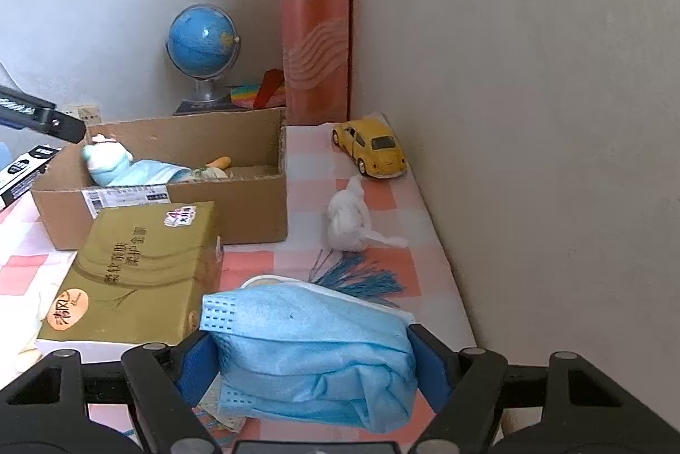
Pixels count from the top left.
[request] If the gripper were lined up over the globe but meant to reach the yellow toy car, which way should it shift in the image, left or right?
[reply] right
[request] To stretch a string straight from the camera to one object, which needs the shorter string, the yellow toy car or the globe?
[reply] the yellow toy car
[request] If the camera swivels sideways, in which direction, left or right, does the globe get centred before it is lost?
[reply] left
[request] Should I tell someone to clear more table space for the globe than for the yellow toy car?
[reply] yes
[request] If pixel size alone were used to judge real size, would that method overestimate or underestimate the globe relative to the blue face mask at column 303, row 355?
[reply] underestimate
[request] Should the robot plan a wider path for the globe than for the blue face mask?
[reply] yes
